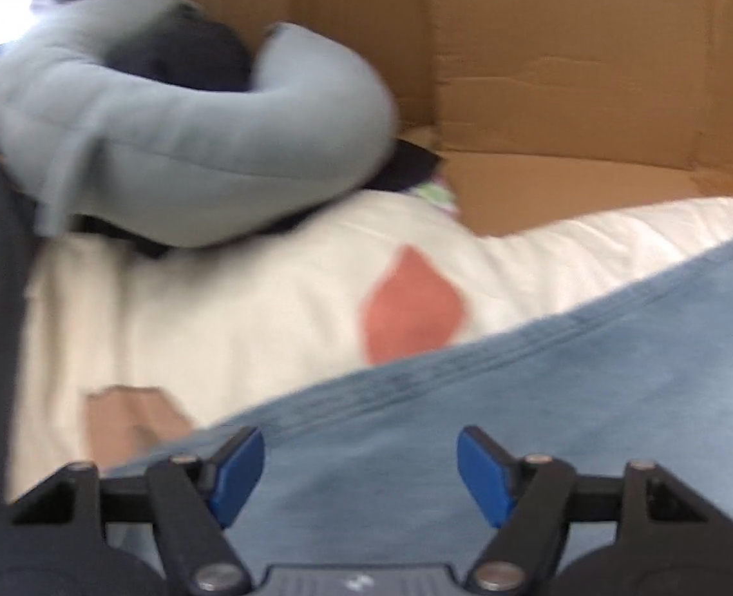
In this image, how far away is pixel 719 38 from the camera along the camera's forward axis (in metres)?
0.324

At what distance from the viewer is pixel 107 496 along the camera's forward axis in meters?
0.079

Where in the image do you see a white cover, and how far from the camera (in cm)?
(248, 308), 23.8 cm

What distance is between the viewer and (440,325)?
24.7cm

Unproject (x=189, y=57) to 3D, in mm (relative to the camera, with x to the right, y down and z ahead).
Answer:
(-117, -162, 274)

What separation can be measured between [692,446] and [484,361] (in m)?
0.125

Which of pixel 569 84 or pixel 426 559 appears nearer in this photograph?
pixel 426 559

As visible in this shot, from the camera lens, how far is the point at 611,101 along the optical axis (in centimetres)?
41.5

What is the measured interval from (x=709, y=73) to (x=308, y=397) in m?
0.491

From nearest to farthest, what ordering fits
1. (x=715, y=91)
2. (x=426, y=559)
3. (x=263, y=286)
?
(x=426, y=559)
(x=263, y=286)
(x=715, y=91)

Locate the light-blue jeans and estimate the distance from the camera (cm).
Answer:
[590,385], 22.4 cm

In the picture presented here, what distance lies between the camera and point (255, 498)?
19.4 cm

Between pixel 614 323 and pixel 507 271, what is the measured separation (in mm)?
87

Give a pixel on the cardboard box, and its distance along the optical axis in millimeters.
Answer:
(590,82), 408 millimeters

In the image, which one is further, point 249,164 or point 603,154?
point 603,154

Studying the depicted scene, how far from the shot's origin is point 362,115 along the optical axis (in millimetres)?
287

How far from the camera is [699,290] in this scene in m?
0.259

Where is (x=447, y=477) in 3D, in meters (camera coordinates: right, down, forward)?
(0.036, 0.079, 0.198)

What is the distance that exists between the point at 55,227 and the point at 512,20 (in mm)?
420

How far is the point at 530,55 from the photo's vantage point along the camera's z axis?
407mm
